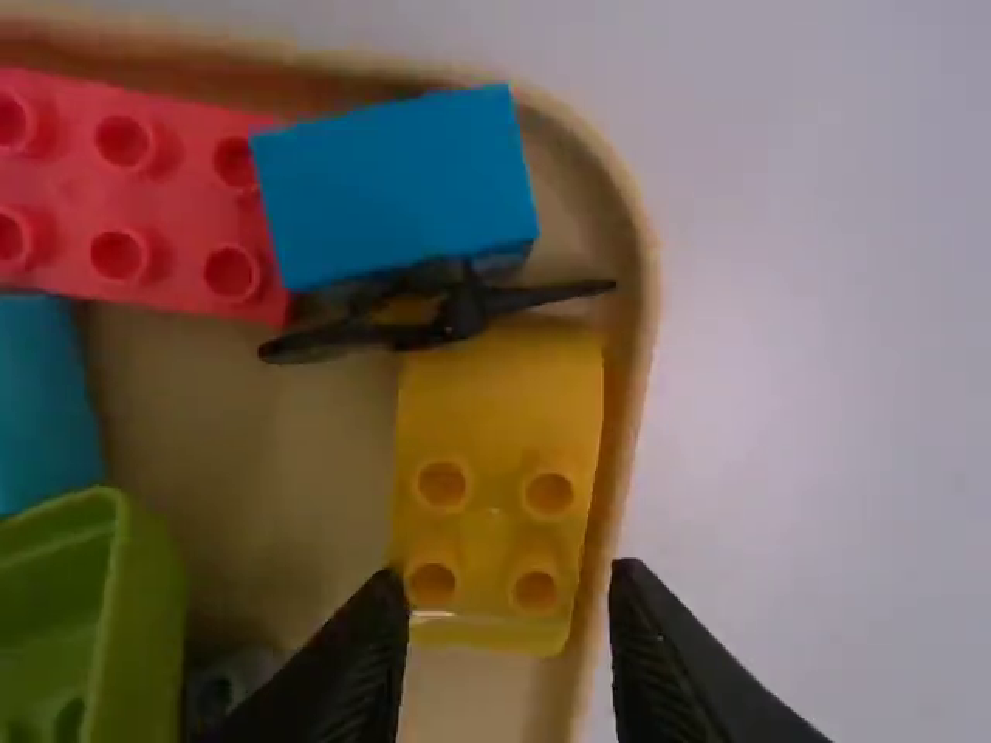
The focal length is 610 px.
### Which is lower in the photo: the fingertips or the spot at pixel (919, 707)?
the spot at pixel (919, 707)

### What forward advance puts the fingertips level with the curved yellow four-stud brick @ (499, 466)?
0.006 m

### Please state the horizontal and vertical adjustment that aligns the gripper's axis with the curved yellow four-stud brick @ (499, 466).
left by 0.002 m; up by 0.020 m

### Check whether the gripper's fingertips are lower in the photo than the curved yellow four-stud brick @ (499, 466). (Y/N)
Y

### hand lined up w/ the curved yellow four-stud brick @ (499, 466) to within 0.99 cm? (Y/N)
N

